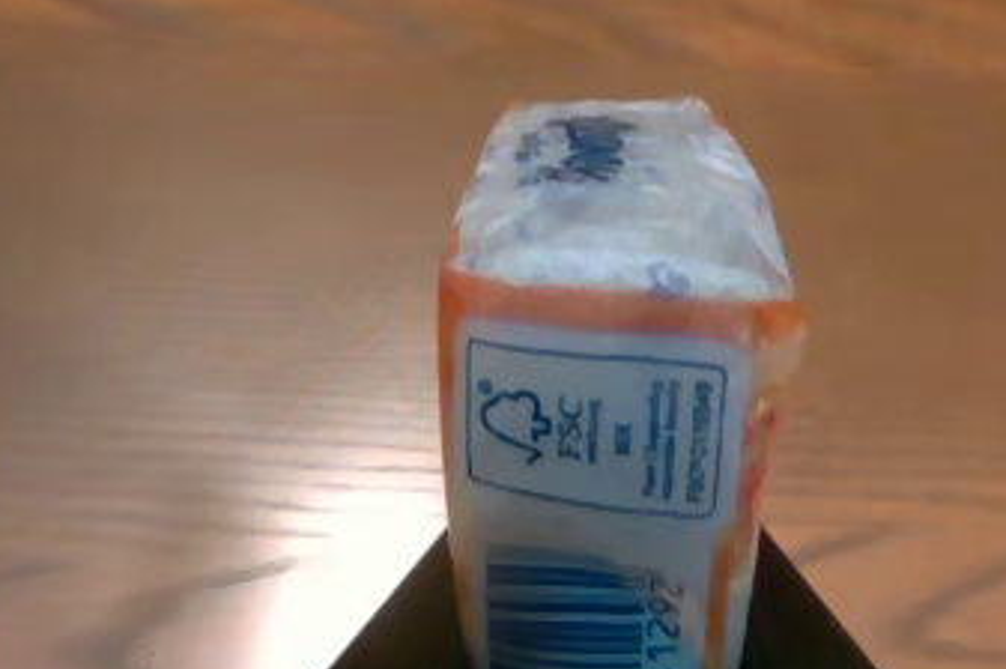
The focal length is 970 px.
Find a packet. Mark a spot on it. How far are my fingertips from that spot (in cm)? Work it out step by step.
Where the fingertips would meet: pixel (583, 563), depth ~ 9.5 cm
Packet: pixel (622, 321), depth ~ 6.1 cm
Forward = object depth - fingertip depth = 6.1 - 9.5 = -3.4 cm
Right of the fingertips ~ 0.3 cm
Down from the fingertips ~ -2.7 cm
Distance = sqrt(forward**2 + right**2 + down**2) = sqrt((-3.4)**2 + 0.3**2 + (-2.7)**2) = 4.4 cm
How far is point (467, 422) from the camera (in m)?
0.065
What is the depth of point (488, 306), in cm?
6.3
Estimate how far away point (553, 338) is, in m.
0.062
